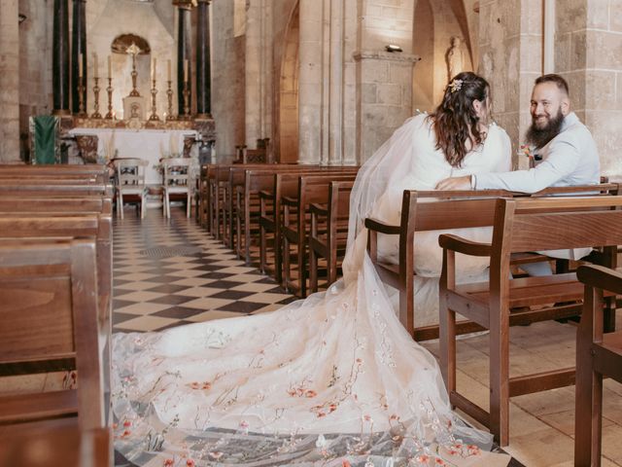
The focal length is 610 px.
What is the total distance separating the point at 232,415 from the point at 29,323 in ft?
4.52

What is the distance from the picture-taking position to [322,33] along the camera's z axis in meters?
10.0

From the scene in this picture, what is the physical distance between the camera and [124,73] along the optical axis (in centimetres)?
1847

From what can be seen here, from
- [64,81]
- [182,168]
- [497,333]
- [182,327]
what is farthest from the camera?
[64,81]

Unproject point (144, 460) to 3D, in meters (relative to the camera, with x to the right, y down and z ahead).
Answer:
(-0.59, 0.80, 2.15)

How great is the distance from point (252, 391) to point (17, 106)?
38.2 ft

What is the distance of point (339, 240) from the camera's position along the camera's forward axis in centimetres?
472

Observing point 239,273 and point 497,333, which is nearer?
point 497,333

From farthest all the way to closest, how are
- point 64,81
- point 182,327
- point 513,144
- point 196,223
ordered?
1. point 64,81
2. point 196,223
3. point 513,144
4. point 182,327

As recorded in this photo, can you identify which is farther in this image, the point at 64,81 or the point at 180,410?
the point at 64,81

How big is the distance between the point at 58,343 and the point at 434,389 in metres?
1.72

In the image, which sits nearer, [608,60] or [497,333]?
[497,333]

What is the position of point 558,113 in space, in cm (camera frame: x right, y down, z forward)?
(149, -72, 368)

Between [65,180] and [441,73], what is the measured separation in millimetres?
12572

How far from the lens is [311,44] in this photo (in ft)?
33.3

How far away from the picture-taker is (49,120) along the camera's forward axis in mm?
13539

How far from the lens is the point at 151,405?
2.51 meters

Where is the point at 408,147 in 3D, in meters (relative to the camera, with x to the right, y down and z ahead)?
(0.59, -0.52, 3.68)

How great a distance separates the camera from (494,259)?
7.68 ft

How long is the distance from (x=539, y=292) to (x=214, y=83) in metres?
15.9

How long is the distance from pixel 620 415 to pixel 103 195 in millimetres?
2323

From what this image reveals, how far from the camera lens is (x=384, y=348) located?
282 cm

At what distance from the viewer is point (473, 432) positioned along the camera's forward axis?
2.37 m
